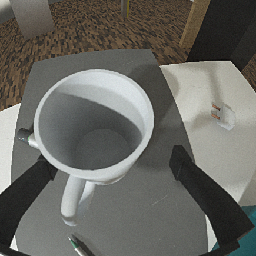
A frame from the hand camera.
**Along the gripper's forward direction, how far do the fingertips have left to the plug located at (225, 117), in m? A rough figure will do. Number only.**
0.05

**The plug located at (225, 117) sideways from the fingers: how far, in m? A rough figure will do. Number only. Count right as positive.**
0.16

